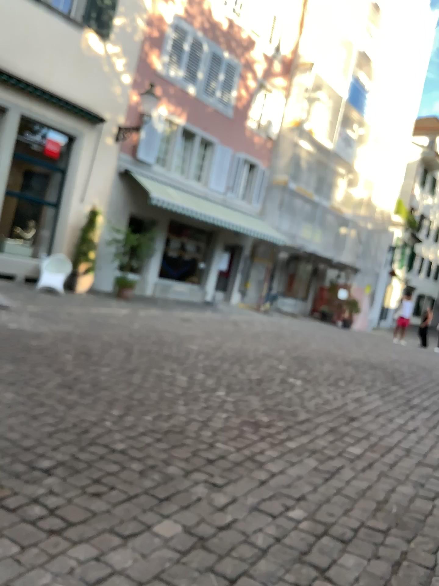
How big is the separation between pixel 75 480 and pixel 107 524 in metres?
0.45

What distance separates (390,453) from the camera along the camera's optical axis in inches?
151

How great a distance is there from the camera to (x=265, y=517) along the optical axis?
98.6 inches

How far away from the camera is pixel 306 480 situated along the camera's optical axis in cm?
306

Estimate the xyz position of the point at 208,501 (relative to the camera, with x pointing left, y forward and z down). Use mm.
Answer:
(56, 2590, 1117)

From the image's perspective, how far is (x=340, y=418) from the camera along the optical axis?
4.68 meters

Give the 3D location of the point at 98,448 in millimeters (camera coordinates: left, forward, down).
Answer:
(744, 3072, 1000)

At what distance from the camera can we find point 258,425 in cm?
407

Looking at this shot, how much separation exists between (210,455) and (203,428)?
56 centimetres

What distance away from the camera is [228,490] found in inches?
109

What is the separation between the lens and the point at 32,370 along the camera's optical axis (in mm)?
4715

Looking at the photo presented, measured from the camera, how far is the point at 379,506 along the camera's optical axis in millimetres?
2850

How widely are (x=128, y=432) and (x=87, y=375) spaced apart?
1563 mm

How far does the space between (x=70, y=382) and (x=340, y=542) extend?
2.90 metres

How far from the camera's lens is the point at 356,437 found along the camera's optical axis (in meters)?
4.15

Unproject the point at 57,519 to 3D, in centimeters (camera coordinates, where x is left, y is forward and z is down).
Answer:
(72, 222, 104)
